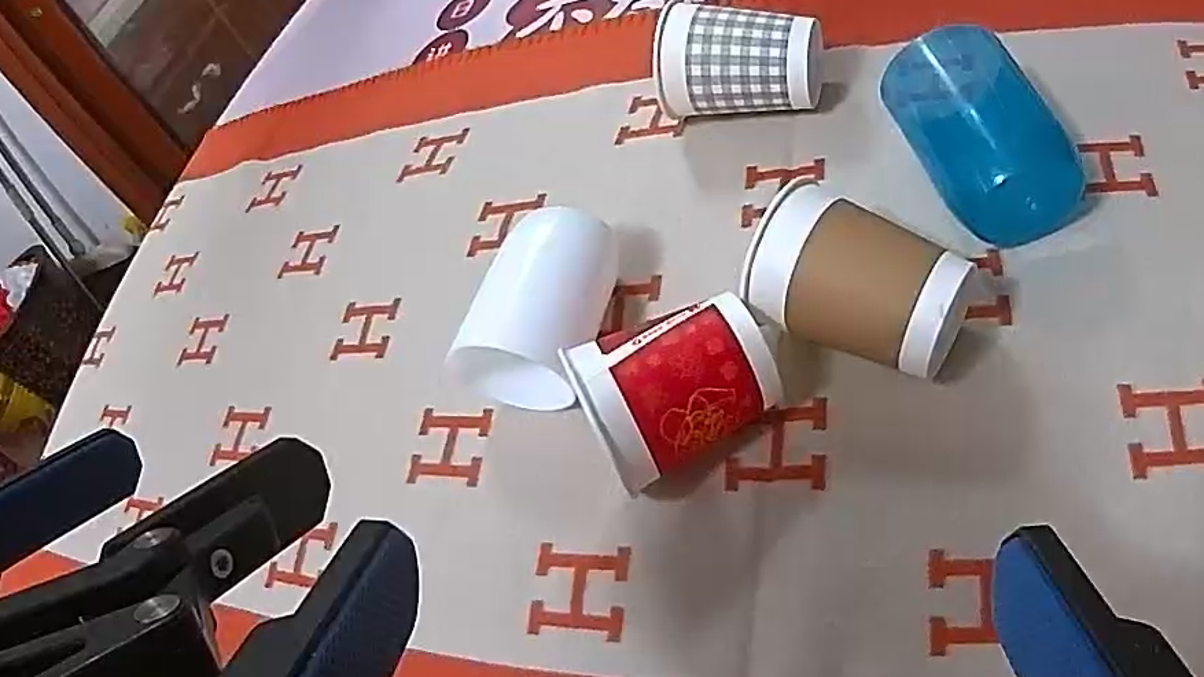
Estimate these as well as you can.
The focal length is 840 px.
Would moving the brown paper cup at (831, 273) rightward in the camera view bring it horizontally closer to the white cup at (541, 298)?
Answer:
No
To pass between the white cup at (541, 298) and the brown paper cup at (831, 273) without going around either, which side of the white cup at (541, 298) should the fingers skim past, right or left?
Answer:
Right
